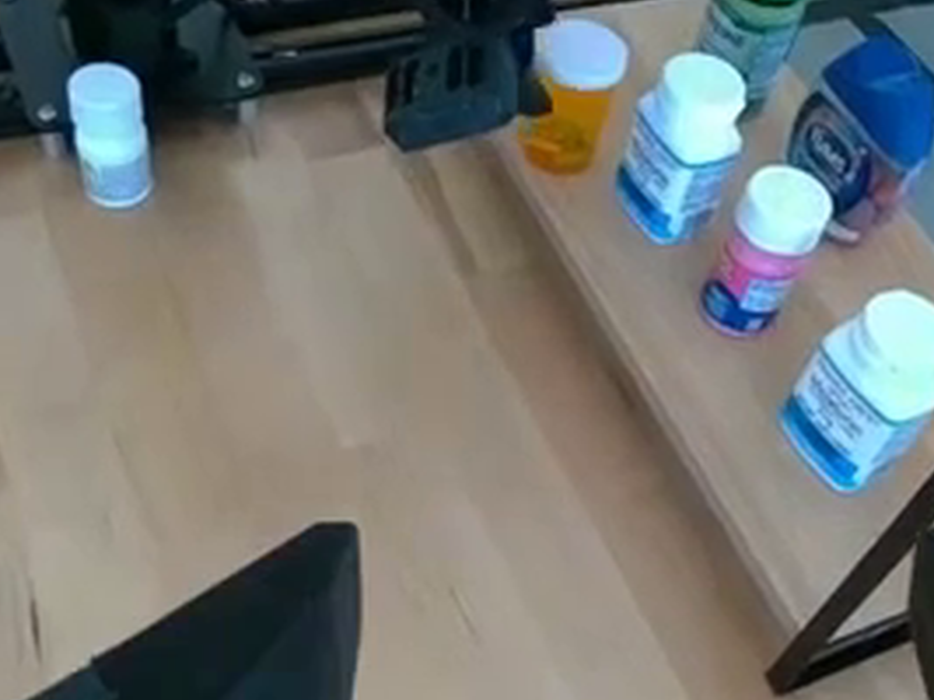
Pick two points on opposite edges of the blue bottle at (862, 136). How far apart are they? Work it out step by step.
True size ~ 6.9 cm
Endpoints: (813, 88), (910, 184)
Apparent size = sqrt((910 - 813)**2 + (184 - 88)**2) = 136 px
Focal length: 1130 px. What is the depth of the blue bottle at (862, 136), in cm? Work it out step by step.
Distance = focal length * true size / apparent size = 1130 * 6.9 / 136 = 57.3 cm
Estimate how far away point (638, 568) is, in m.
0.52
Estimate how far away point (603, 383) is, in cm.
57.7
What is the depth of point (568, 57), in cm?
55.1
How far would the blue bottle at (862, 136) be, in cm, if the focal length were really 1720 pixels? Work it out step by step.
Distance = focal length * true size / apparent size = 1720 * 6.9 / 136 = 87.3 cm
